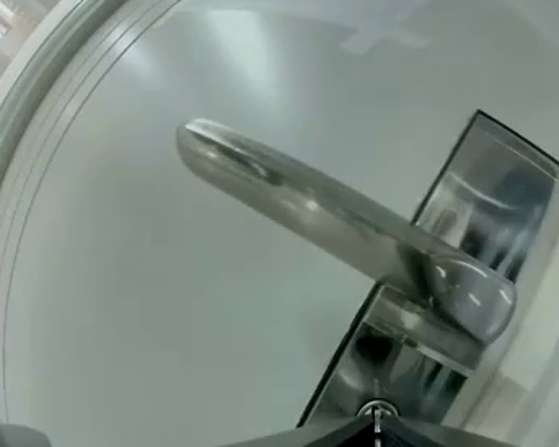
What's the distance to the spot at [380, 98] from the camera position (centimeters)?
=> It's 16.0 cm away.
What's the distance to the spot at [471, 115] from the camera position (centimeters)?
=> It's 13.3 cm away.
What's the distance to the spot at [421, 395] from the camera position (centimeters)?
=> It's 8.4 cm away.
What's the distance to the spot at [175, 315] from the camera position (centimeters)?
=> It's 16.5 cm away.
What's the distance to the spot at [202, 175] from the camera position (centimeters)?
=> It's 10.3 cm away.
